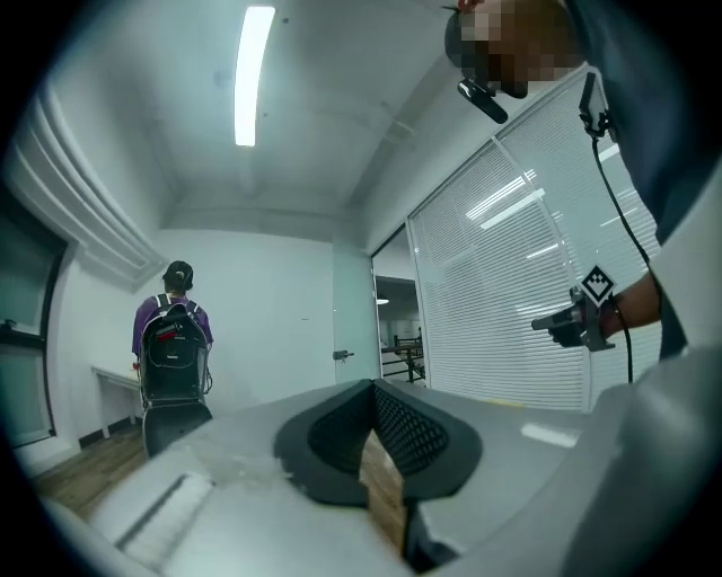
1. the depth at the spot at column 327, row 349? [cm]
That's 196 cm.
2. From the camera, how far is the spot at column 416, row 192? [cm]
Around 150 cm.
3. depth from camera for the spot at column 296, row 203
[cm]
About 236 cm.
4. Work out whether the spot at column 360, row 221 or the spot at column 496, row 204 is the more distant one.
The spot at column 360, row 221, I'd say.
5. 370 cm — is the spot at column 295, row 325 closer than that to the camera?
Yes.
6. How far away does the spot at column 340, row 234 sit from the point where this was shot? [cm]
The spot at column 340, row 234 sits about 194 cm away.
